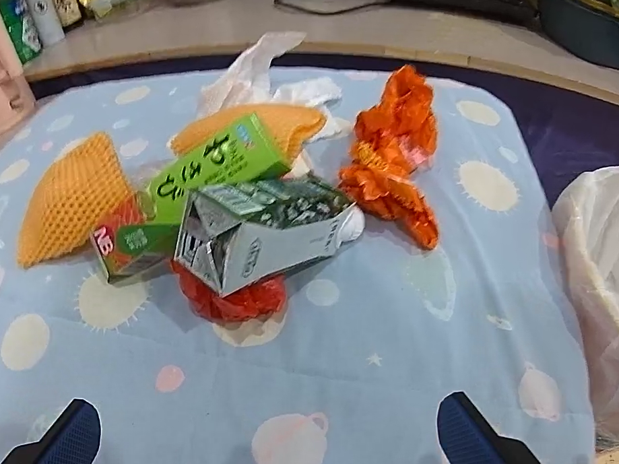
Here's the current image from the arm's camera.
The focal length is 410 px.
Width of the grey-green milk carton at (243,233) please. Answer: 5.5 centimeters
